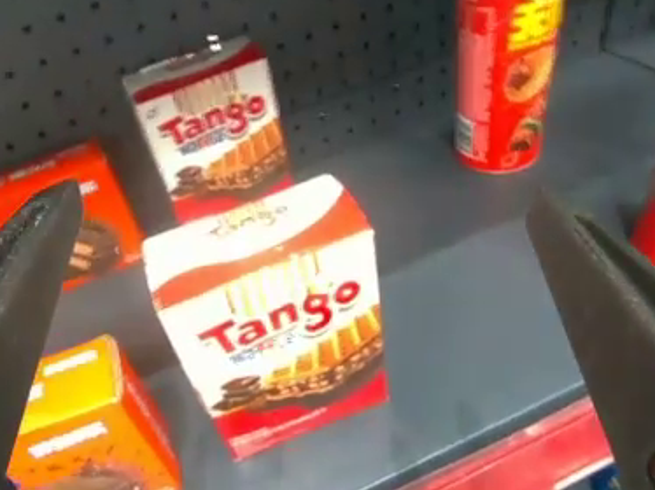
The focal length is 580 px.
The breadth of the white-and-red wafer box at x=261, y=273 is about 10 cm.
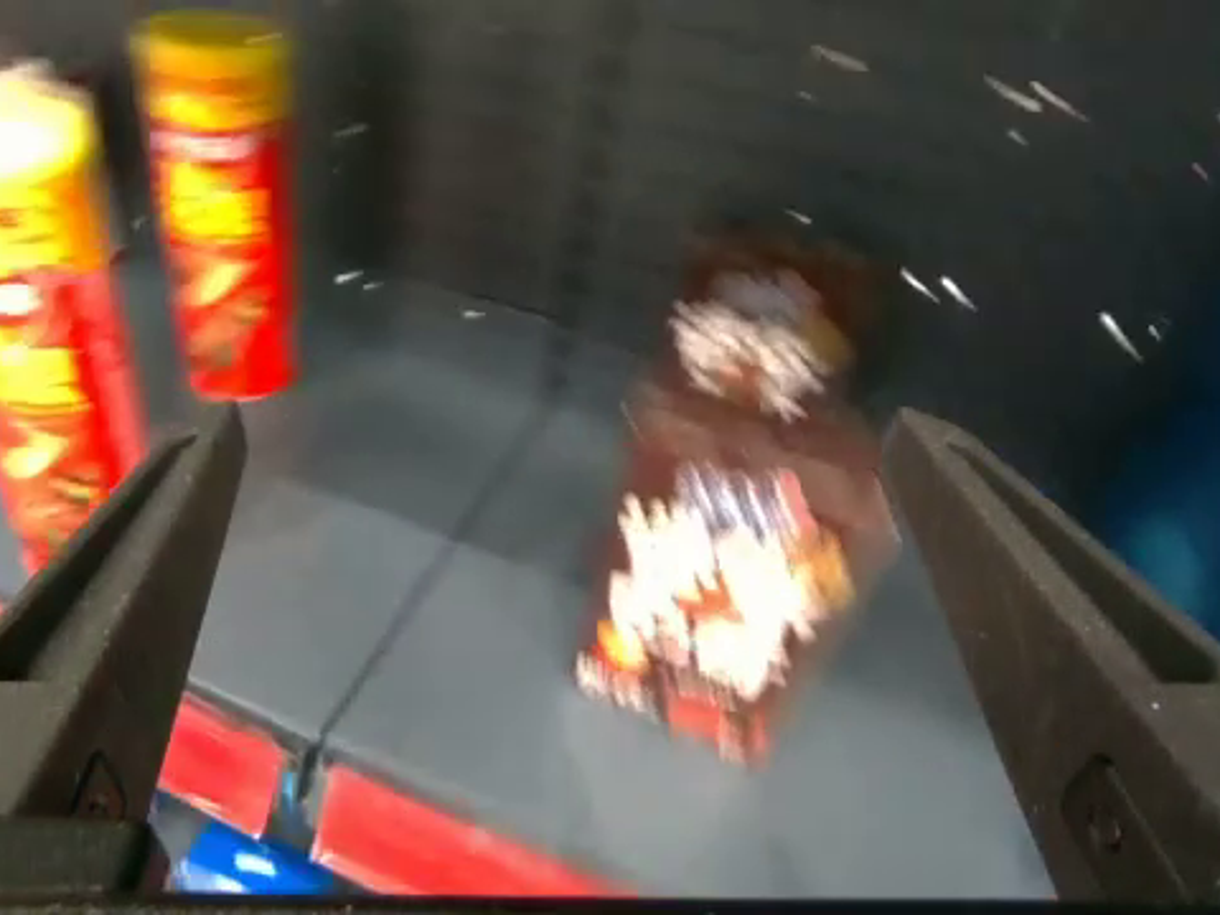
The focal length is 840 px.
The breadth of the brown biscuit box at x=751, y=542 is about 9 cm.
